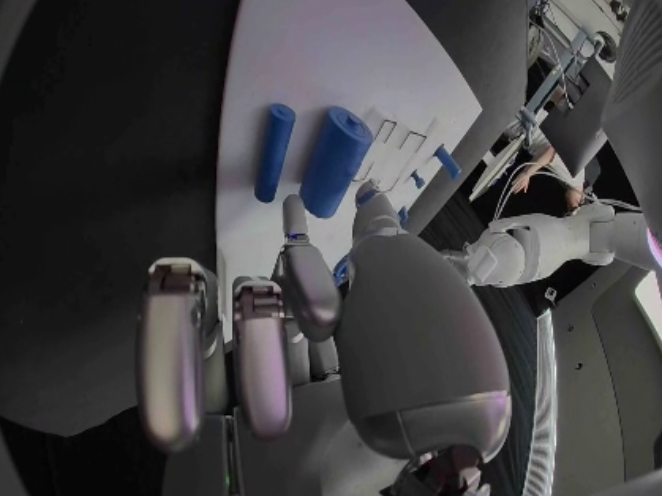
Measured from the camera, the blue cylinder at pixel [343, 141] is 12 centimeters away.
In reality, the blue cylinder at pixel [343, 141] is 3 centimeters wide.
